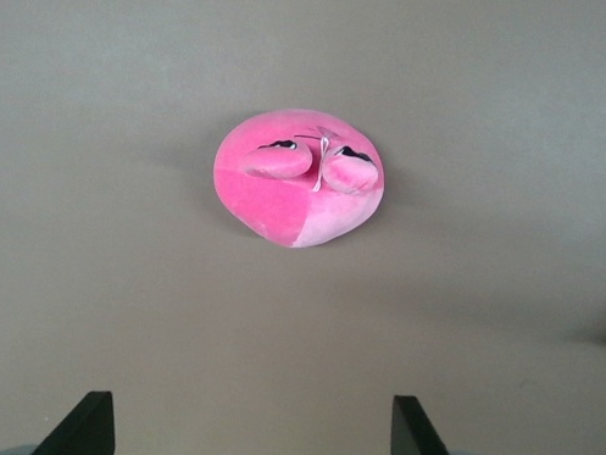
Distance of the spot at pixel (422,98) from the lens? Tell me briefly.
The range from the camera to the spot at pixel (422,98) is 582 millimeters.
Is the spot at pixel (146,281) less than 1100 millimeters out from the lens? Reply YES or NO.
YES
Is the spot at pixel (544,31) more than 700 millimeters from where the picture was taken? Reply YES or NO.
NO
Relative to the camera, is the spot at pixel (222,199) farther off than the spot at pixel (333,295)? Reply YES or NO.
NO
